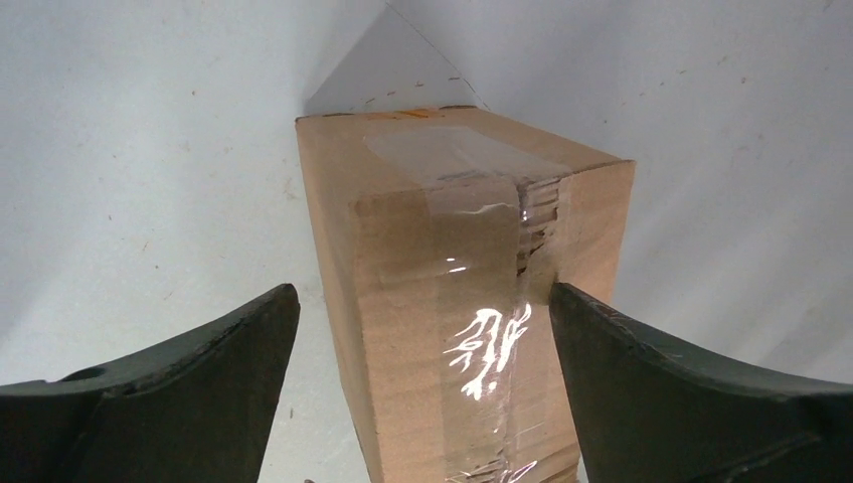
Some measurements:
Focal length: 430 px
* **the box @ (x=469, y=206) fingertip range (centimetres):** 4.2
